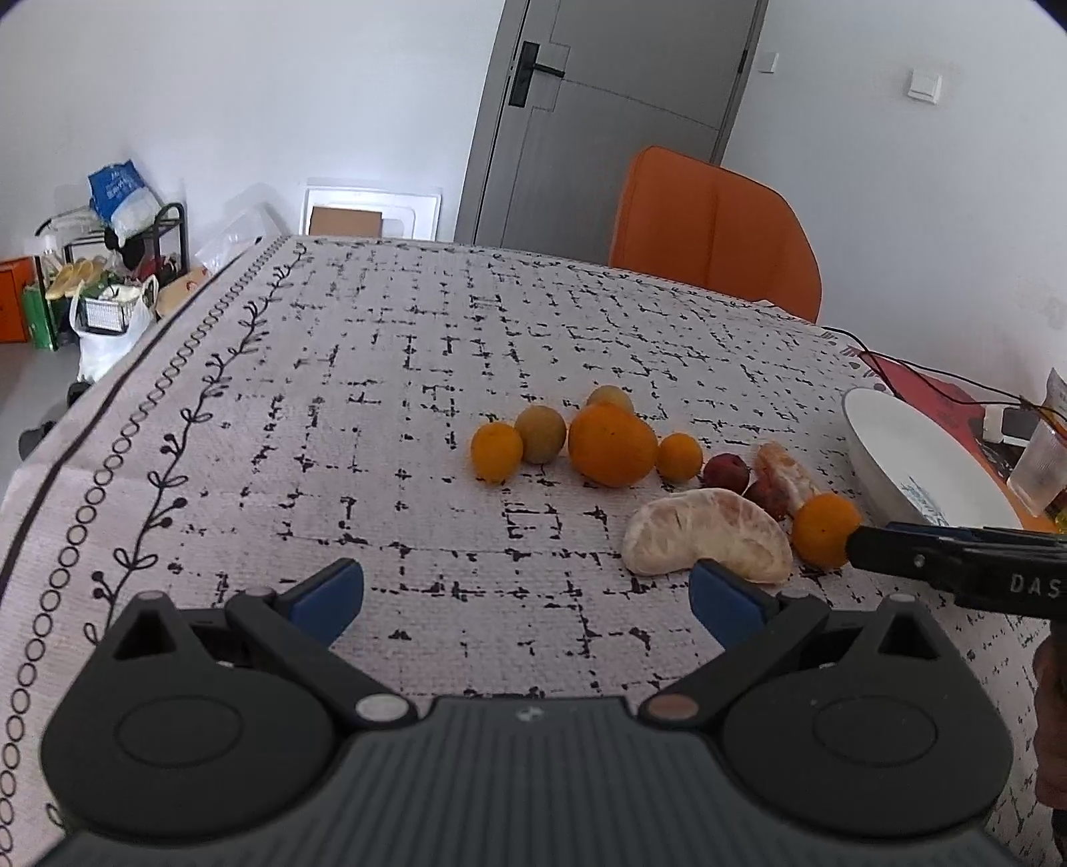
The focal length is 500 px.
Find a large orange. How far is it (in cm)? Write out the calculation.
Location: (613, 447)
Opposite edges: (571, 426), (653, 467)
Size in the image = √((653 − 571)² + (467 − 426)²) = 92 px
Physical size ≈ 4.3 cm
Distance = focal length × physical size ÷ size in the image = 500 × 4.3 ÷ 92 = 23.4 cm
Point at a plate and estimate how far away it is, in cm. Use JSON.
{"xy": [917, 477], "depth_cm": 31.9}
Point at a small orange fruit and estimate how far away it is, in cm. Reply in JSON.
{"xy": [827, 519], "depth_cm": 21.1}
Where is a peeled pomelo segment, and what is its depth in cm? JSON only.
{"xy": [675, 531], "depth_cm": 20.3}
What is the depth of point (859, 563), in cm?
18.0
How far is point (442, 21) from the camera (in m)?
1.11
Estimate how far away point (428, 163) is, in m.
1.42
